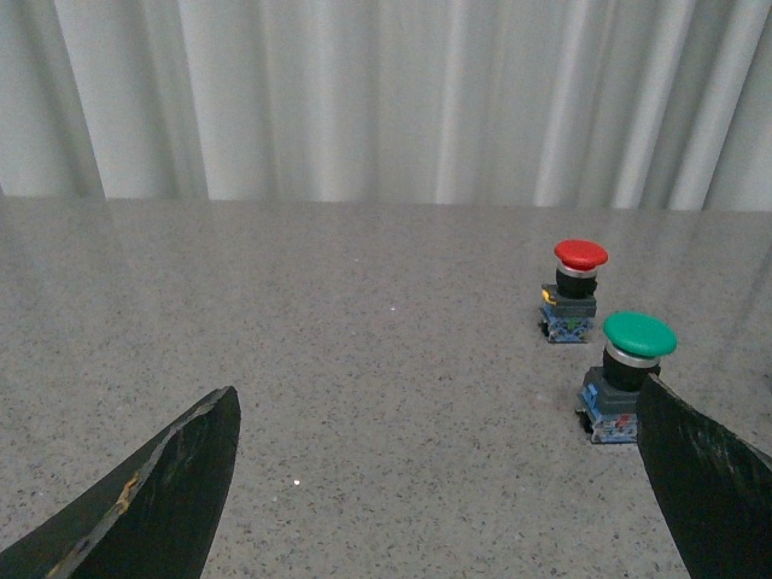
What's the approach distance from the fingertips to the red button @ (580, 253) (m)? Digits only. 0.244
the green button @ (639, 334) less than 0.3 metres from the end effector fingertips yes
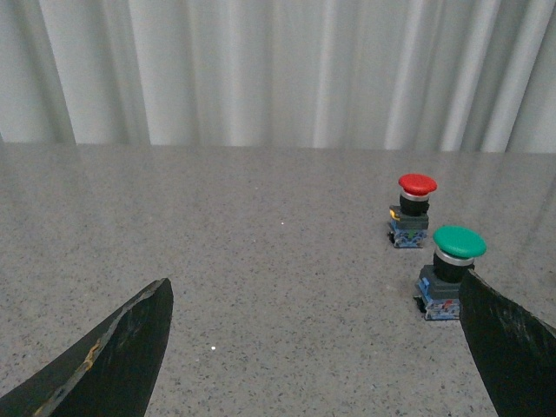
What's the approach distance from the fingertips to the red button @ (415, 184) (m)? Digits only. 0.244
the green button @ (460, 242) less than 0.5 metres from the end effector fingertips yes
